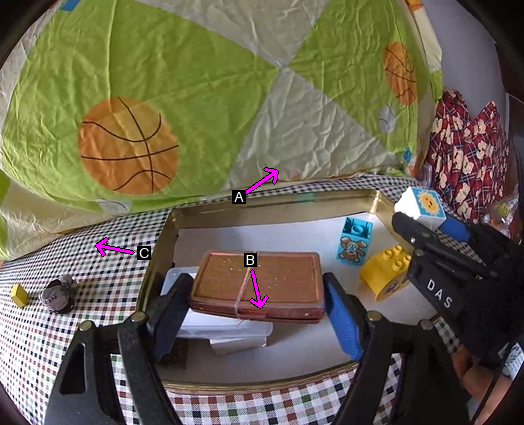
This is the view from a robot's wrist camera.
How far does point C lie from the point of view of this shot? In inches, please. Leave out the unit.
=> 9.9
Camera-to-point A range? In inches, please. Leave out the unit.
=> 12.9
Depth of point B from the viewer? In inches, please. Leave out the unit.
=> 3.6
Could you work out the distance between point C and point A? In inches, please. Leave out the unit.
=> 12.9
